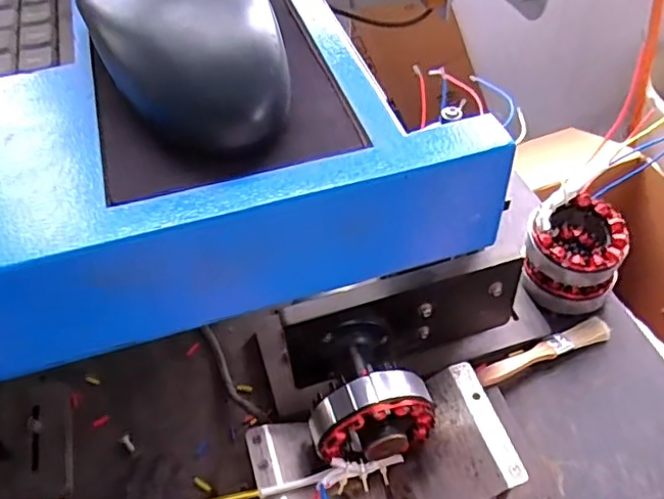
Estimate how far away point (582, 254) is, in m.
0.547
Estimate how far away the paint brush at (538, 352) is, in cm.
56.0
